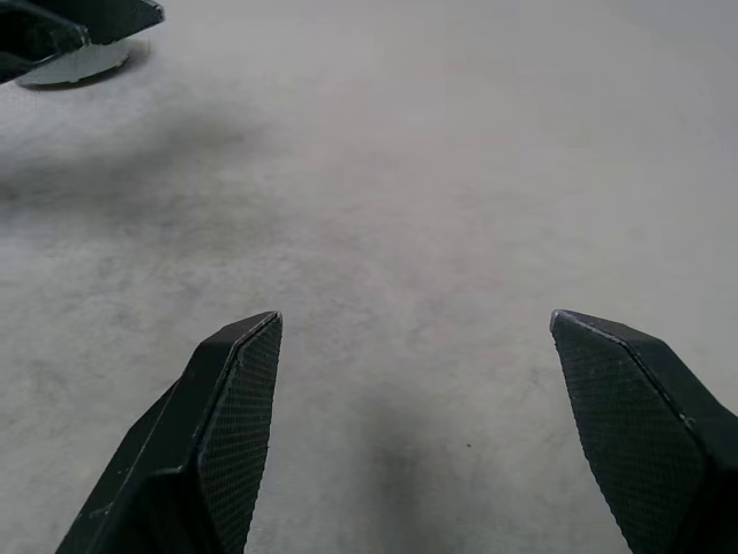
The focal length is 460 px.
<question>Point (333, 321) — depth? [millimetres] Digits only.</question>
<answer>172</answer>
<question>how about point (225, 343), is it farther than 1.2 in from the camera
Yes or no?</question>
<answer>yes</answer>
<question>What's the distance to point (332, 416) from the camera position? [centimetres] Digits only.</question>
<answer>14.6</answer>
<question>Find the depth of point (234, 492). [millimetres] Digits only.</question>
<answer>69</answer>
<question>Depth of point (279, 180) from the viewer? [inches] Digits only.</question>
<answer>9.4</answer>
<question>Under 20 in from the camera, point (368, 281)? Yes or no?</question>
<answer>yes</answer>
